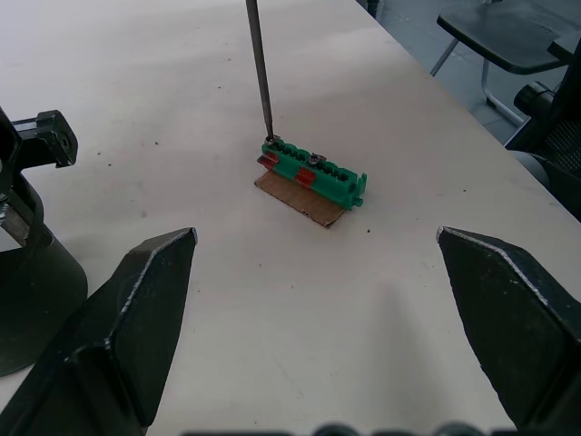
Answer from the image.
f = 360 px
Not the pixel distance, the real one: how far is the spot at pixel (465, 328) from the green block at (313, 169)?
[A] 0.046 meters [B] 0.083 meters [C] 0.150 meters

B

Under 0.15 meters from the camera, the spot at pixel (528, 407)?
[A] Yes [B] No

A

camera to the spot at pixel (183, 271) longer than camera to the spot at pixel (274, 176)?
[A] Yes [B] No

B

